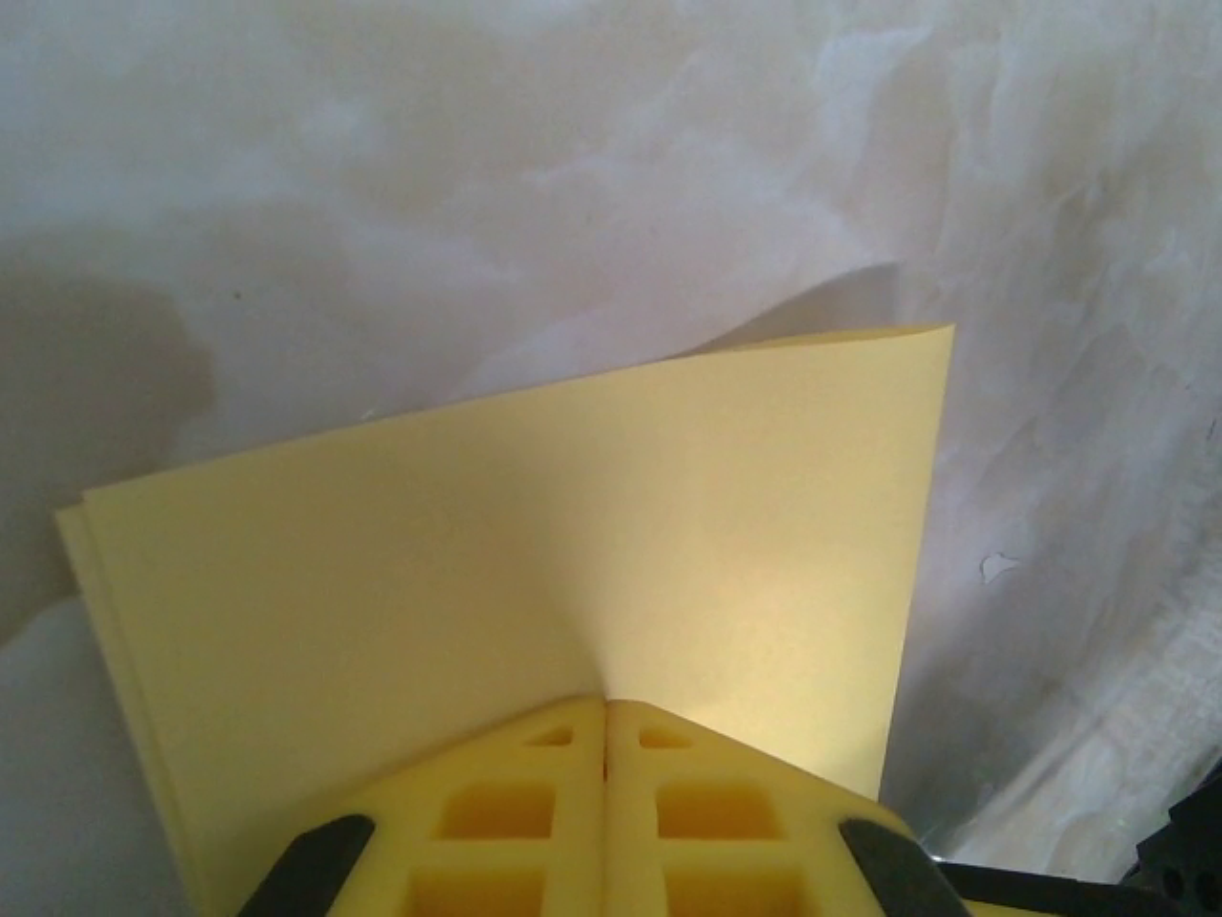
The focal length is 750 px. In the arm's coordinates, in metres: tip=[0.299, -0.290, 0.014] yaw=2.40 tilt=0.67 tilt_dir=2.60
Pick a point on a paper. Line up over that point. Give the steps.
Paper: at (684, 535)
Spot straight below the gripper: (600, 735)
Error right in the picture ≈ 0.011 m
Error up in the picture ≈ 0.025 m
Picture right, in the arm's axes = (cos(yaw), sin(yaw)) = (cos(2.40), sin(2.40)) = (-0.737, 0.675)
Picture up, in the arm's axes = (-sin(yaw), cos(yaw)) = (-0.675, -0.737)
Move = error right * picture right + error up * picture up = 0.011 * (-0.737, 0.675) + 0.025 * (-0.675, -0.737) = (-0.025, -0.011) m
Goal = tip + move = (0.299, -0.290) + (-0.025, -0.011) = (0.274, -0.301) m
Length of the move = sqrt((-0.025)^2 + (-0.011)^2) = 0.027 m
Lined up to begin with (within 0.02 m)? 0.027 >= 0.02, so no
